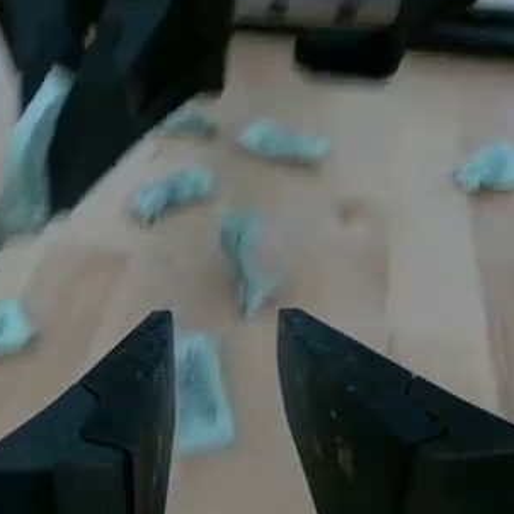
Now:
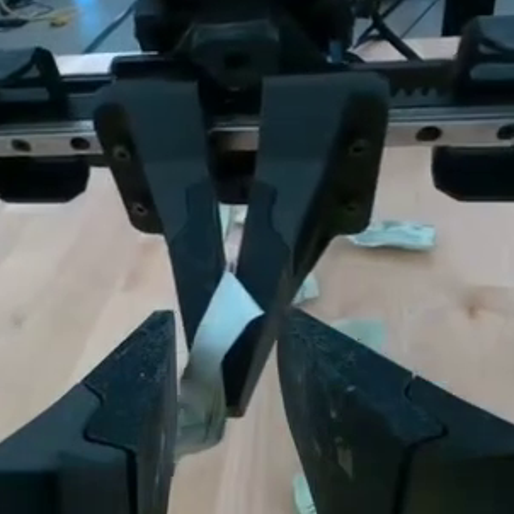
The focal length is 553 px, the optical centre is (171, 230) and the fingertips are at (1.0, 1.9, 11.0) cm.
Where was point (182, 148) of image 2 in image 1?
out of view
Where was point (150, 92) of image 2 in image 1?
out of view
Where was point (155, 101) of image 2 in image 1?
out of view
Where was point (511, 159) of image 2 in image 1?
[356, 53]
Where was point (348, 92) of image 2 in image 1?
out of view
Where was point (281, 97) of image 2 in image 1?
out of view
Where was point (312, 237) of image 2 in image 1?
[166, 88]
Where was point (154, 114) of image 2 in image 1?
out of view
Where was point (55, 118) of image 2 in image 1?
out of view
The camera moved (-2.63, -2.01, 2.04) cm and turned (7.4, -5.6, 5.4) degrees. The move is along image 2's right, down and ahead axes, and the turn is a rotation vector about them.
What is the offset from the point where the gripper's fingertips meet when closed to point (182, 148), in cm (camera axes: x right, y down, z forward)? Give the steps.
Match in image 1: out of view, so can't triangulate
Depth: about 13.9 cm
Right of the camera = (x - centre x) * depth / focal length = (182 - 171) * 13.9 / 553 = 0.3 cm
Down from the camera = (y - centre y) * depth / focal length = (148 - 230) * 13.9 / 553 = -2.1 cm
Offset = (right, down, depth) - fingertips = (0.3, -2.1, 13.9) - (1.0, 1.9, 11.0) = (-0.7, -4.0, 2.9) cm
Between the fingers? no
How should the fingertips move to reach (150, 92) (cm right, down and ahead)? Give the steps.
Match in image 1: out of view, so can't triangulate
Depth: about 14.0 cm
Right of the camera = (x - centre x) * depth / focal length = (150 - 171) * 14.0 / 553 = -0.5 cm
Down from the camera = (y - centre y) * depth / focal length = (92 - 230) * 14.0 / 553 = -3.5 cm
Offset = (right, down, depth) - fingertips = (-0.5, -3.5, 14.0) - (1.0, 1.9, 11.0) = (-1.5, -5.4, 3.0) cm
Between the fingers? no
